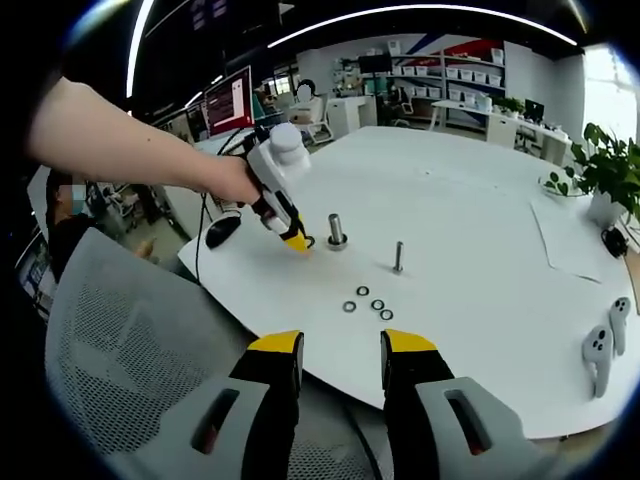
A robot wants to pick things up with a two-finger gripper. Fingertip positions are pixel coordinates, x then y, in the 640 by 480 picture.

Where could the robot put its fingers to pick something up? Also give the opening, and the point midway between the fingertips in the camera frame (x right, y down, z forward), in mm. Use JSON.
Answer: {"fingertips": [[320, 233], [352, 228]], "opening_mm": 56, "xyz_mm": [3, -14, 370]}

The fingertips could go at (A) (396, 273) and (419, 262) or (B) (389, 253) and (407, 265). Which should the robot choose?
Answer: B

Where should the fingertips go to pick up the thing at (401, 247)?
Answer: [[391, 247], [407, 270]]

